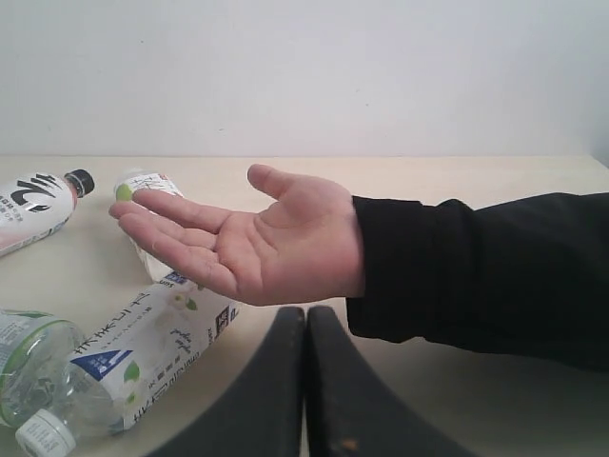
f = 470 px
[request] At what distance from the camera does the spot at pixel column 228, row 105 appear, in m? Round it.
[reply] 0.66 m
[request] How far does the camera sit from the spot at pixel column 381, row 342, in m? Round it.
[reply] 0.38 m
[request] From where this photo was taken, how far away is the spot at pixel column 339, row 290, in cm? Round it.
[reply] 26 cm
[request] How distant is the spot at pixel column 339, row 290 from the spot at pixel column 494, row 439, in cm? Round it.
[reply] 16 cm
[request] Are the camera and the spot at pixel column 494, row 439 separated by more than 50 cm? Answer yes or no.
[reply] No
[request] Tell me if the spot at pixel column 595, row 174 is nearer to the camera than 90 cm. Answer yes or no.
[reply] Yes
